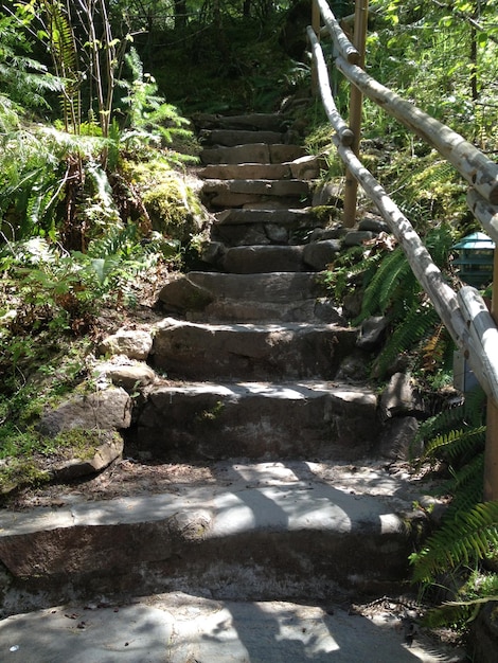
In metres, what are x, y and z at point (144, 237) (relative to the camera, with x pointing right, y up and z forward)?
(-0.84, 0.76, 4.64)

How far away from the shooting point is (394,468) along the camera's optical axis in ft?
9.99

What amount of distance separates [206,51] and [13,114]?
628 cm

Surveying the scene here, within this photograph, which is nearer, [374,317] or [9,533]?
[9,533]

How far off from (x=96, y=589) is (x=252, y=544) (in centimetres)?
67

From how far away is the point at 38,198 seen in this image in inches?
156

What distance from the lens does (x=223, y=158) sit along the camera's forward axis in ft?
22.5

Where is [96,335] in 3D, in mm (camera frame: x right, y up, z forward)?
(-934, -23, 3537)

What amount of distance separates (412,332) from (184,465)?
1506 mm

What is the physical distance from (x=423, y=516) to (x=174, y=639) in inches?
45.6

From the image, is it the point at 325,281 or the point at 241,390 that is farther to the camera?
the point at 325,281

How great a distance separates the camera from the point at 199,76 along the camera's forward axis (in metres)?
9.05

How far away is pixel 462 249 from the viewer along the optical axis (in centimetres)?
282

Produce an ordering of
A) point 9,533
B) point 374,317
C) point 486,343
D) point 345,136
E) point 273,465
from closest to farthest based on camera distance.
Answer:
point 486,343
point 9,533
point 273,465
point 374,317
point 345,136

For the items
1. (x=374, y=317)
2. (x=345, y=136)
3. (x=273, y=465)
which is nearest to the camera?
(x=273, y=465)

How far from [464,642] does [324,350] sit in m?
2.10

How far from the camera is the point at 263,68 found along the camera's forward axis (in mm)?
9062

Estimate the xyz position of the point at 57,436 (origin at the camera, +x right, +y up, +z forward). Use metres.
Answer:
(-0.98, -0.54, 2.94)

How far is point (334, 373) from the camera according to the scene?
388cm

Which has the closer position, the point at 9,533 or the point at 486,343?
the point at 486,343

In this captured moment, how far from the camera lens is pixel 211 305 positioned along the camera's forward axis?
4441mm

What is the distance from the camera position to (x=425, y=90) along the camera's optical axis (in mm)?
5500

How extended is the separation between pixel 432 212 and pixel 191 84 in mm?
5812
